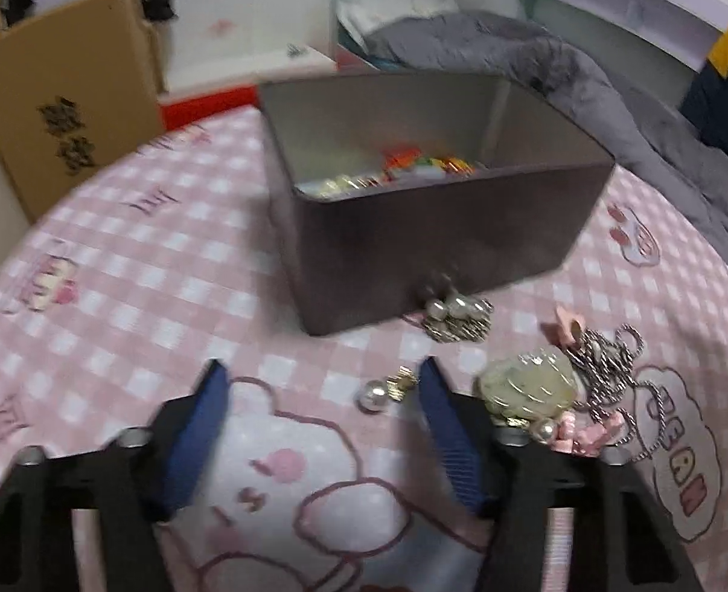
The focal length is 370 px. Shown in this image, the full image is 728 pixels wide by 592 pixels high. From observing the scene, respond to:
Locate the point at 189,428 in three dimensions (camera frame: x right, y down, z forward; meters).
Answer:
(-0.042, 0.033, 0.080)

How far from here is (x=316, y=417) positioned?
4.94 inches

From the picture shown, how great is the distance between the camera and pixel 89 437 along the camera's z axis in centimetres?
10.5

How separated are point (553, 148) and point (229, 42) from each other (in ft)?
5.128

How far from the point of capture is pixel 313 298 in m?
0.128

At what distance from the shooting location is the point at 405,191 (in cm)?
10.3

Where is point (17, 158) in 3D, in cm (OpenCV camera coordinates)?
(-87.0, -33.5, 58.4)

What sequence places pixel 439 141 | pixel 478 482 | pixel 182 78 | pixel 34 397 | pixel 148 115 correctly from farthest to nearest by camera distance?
pixel 182 78, pixel 148 115, pixel 439 141, pixel 34 397, pixel 478 482

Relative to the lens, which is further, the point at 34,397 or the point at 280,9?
the point at 280,9

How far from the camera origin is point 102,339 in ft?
0.429

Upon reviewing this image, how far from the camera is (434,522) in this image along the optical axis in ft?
0.346

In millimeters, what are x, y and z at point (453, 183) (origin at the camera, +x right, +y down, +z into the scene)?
(27, -33, 107)

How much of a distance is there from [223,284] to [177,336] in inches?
1.25

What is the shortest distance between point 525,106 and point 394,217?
0.130 meters

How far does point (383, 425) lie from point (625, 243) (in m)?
0.198

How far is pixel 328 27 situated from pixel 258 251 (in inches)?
64.93

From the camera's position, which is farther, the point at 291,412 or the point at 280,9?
the point at 280,9

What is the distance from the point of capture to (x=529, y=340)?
152 millimetres

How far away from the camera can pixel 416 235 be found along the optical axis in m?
0.120

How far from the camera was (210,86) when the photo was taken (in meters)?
1.068

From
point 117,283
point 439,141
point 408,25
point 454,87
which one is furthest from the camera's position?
point 408,25

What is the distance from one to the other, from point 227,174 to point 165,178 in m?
0.042
